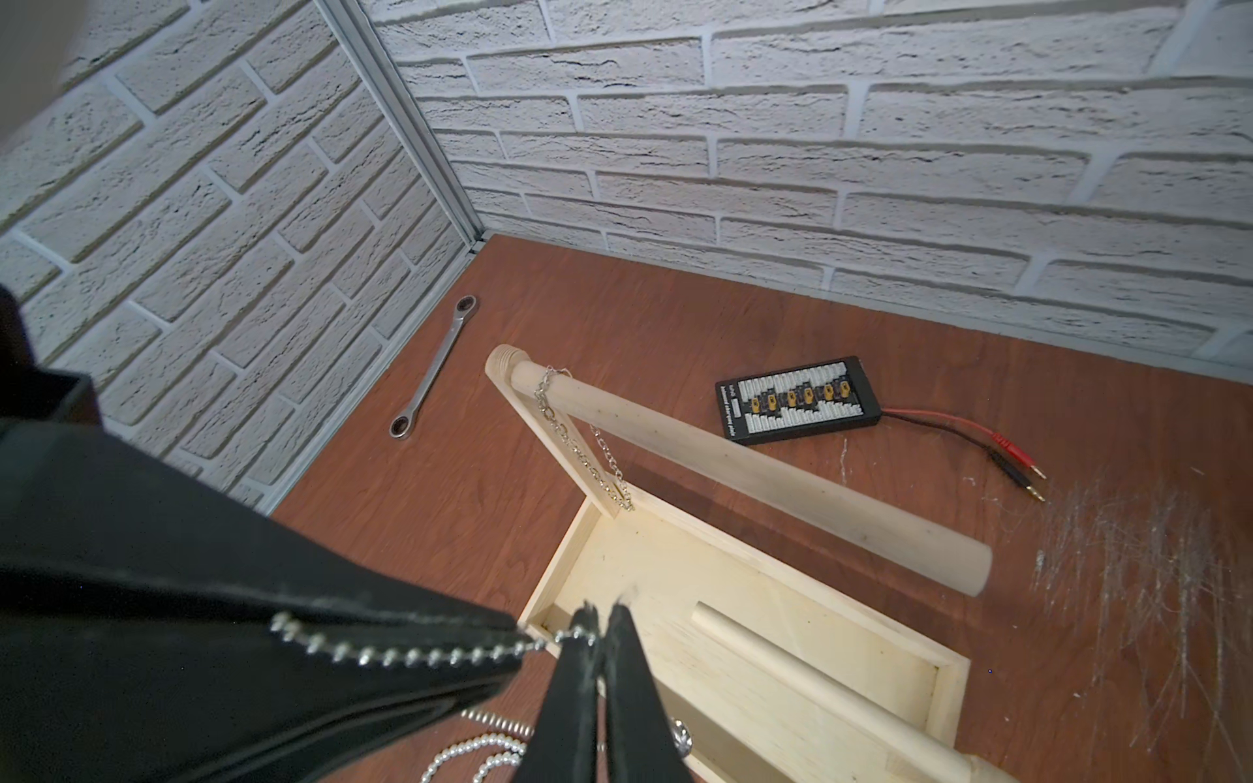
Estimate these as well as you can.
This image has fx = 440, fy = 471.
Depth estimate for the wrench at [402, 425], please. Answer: Its depth is about 58.1 cm.
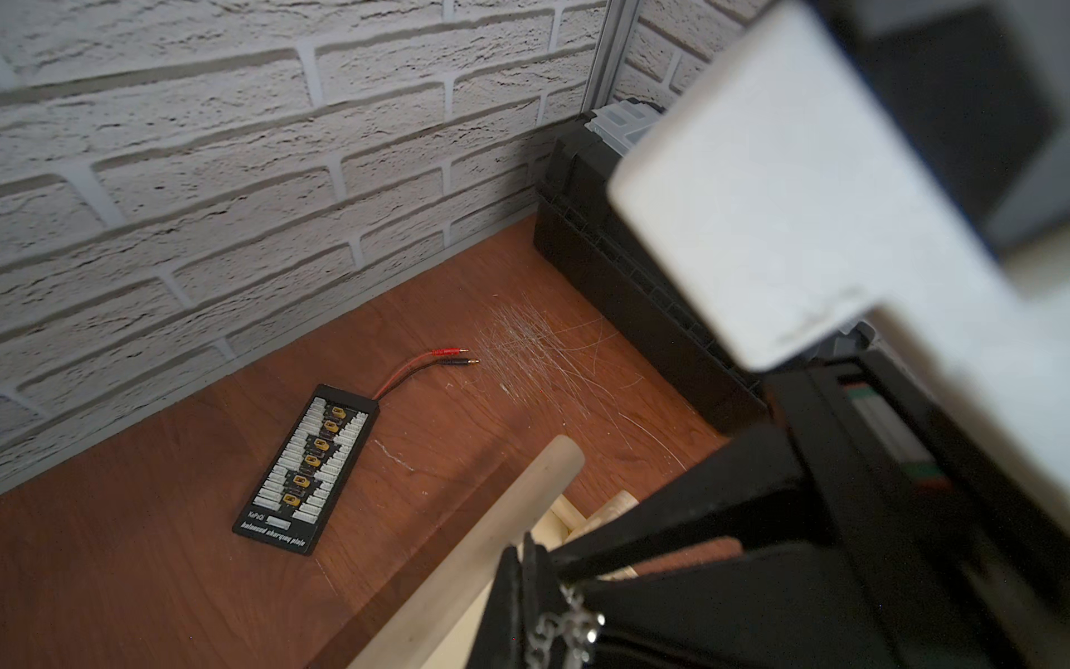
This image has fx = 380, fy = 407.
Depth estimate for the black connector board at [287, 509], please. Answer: Its depth is about 34.3 cm.
